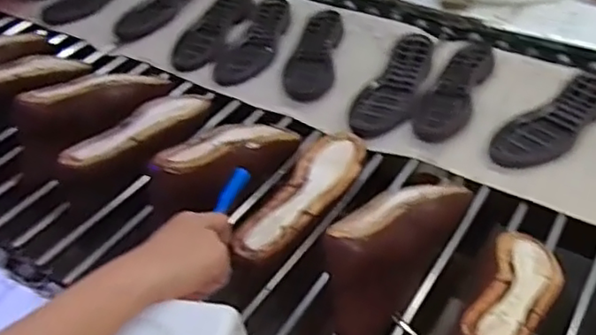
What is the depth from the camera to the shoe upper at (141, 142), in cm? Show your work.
Edges: (63, 187), (211, 103)
Actual size parallel to the image plane ≈ 25.2 cm
Size in pixels = √((211 − 63)² + (187 − 103)²) = 170 px
Focal length ≈ 600 px
Depth = focal length × actual size ÷ size in pixels = 600 × 25.2 ÷ 170 = 88.9 cm
